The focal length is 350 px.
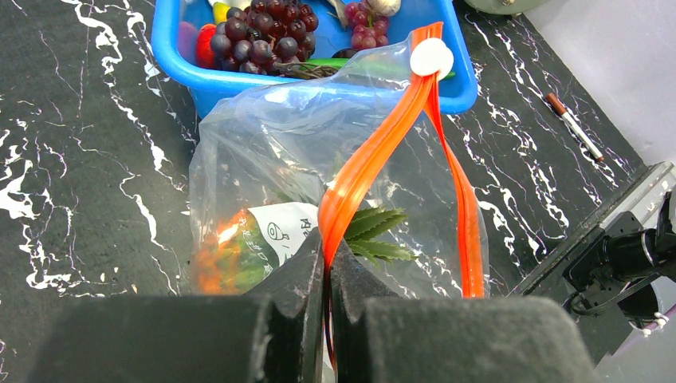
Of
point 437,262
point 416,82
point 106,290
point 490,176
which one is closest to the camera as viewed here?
point 416,82

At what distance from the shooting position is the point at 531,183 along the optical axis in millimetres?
515

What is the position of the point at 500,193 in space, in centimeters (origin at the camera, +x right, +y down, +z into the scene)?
(23.9, -0.2, 48.8)

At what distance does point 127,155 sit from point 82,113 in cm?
6.4

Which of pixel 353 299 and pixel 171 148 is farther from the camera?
pixel 171 148

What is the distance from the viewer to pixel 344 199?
0.355ft

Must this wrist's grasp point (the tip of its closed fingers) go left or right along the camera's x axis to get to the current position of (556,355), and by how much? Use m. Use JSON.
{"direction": "right", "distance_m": 0.022}

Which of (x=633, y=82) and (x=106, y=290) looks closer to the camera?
(x=106, y=290)

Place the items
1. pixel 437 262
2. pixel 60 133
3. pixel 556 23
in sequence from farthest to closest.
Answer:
1. pixel 556 23
2. pixel 437 262
3. pixel 60 133

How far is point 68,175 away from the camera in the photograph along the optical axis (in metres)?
0.326

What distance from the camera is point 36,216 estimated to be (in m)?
0.306

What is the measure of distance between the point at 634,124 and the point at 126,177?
83.7cm

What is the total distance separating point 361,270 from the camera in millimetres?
98

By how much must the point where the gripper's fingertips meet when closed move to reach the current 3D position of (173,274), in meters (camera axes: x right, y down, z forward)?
(-0.148, 0.056, 0.175)

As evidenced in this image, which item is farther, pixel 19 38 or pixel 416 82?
pixel 19 38

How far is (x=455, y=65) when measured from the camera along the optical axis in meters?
0.373

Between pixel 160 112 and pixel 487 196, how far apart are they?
42.8cm

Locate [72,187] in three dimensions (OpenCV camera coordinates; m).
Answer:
(-0.247, -0.007, 0.324)

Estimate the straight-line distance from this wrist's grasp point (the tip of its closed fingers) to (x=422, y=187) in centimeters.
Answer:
32.5

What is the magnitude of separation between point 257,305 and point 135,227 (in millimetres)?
341

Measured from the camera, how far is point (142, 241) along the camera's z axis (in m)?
0.326

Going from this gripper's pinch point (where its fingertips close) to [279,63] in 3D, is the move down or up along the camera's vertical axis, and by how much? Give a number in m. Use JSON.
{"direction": "up", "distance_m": 0.149}

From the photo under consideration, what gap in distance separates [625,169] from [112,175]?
781mm

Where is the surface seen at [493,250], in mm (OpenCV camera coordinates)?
(212, 73, 449)

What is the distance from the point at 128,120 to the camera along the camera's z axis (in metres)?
0.362

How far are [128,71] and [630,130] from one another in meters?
0.833

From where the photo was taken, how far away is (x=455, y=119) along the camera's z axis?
1.679 ft
